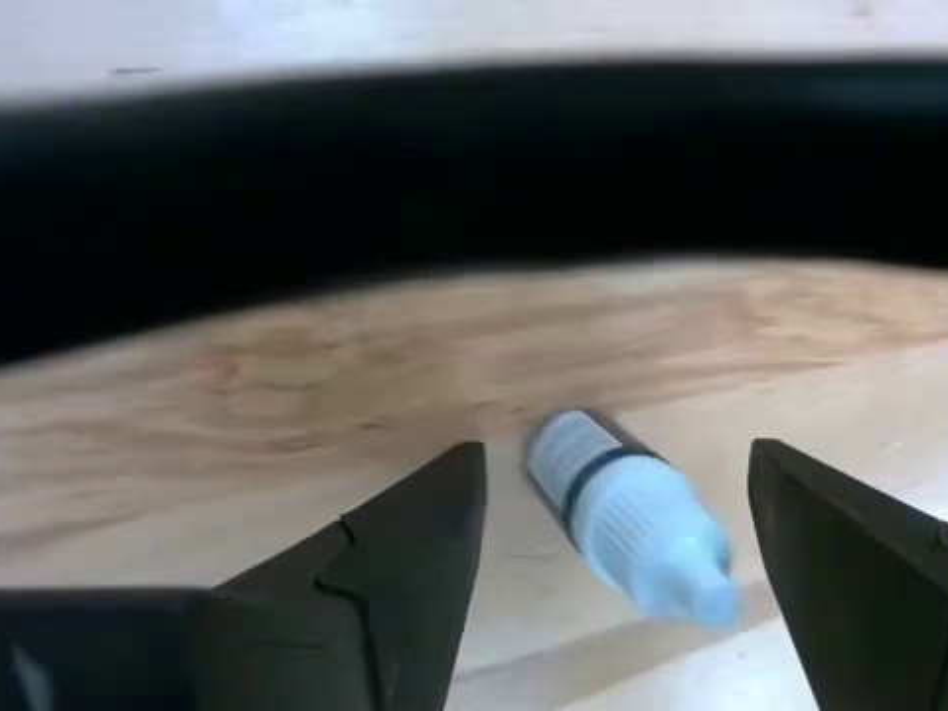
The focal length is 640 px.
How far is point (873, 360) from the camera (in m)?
0.133
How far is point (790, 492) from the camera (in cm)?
8.8
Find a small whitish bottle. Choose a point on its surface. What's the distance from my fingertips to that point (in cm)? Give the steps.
Where the fingertips would meet: pixel (623, 473), depth ≈ 11.0 cm
Small whitish bottle: pixel (652, 544), depth ≈ 7.8 cm
Forward = object depth − fingertip depth = 7.8 − 11.0 = -3.2 cm
Right of the fingertips ≈ 0.1 cm
Down from the fingertips ≈ 0.3 cm
Total distance = √(forward² + right² + down²) = √((-3.2)² + 0.1² + 0.3²) = 3.2 cm
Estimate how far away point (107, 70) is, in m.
0.084
